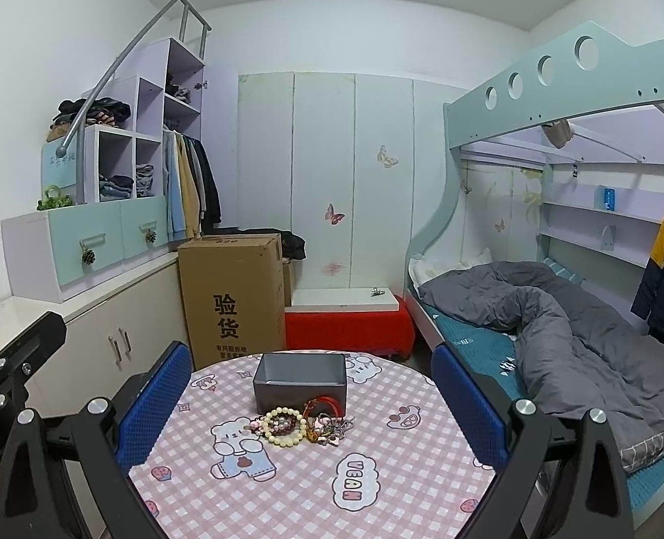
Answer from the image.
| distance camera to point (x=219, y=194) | 1.8 m |
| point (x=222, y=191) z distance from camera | 1.8 m |
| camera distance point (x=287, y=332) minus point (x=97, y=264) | 0.9 m |
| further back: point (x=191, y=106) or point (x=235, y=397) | point (x=191, y=106) |
